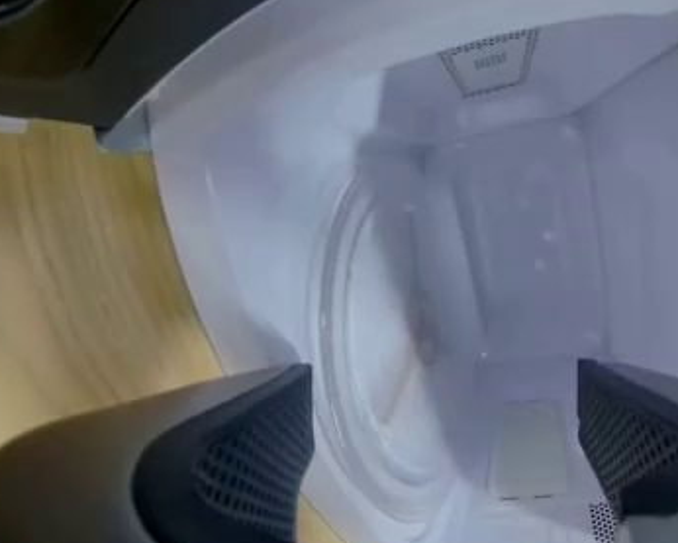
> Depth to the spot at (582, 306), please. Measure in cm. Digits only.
25.8
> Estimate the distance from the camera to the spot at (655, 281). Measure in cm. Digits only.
14.2
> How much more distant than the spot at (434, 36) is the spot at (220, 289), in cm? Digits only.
4.7
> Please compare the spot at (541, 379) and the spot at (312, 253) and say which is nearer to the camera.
spot at (312, 253)
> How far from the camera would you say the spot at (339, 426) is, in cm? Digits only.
12.5
